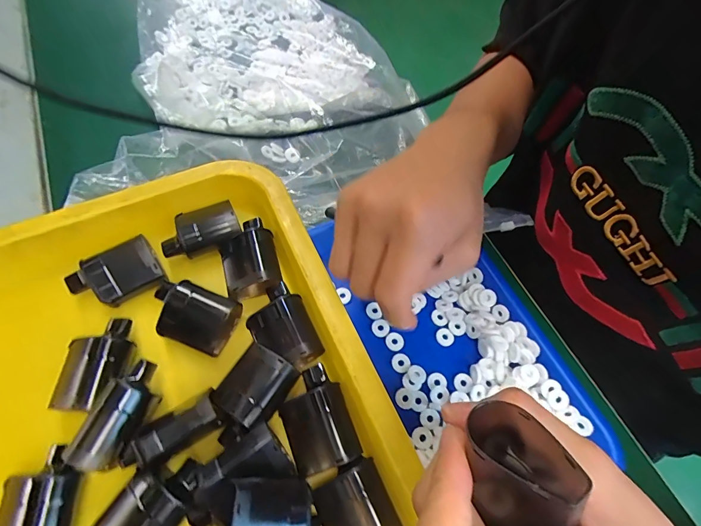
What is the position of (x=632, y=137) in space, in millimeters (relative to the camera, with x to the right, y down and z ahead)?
(176, -78, 226)

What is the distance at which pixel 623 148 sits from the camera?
0.763 feet

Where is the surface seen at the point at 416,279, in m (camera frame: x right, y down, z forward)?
(0.033, 0.008, 0.181)

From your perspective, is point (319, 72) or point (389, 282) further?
point (319, 72)

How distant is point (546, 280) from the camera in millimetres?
501

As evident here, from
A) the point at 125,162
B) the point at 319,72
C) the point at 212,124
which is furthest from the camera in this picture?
the point at 319,72

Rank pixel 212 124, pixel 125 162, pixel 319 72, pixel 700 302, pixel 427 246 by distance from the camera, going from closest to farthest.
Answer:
pixel 427 246 → pixel 700 302 → pixel 125 162 → pixel 212 124 → pixel 319 72

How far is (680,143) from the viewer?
203mm

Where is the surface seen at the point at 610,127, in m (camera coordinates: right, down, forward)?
(0.170, -0.088, 0.237)

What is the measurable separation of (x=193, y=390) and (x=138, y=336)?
0.05 meters

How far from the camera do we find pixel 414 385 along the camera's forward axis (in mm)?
259

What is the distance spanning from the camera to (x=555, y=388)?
248 millimetres

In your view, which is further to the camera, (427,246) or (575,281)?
(575,281)

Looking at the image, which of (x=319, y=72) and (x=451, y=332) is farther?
(x=319, y=72)

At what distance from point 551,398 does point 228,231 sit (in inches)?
10.00

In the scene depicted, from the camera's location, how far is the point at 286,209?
0.824 ft

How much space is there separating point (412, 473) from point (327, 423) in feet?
0.17

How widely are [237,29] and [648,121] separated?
1.451ft

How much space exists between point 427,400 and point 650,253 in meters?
0.18

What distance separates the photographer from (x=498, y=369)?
0.852ft

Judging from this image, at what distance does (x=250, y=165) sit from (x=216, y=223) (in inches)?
1.99

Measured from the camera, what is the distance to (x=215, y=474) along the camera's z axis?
178 millimetres

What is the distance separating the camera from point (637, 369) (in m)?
0.43
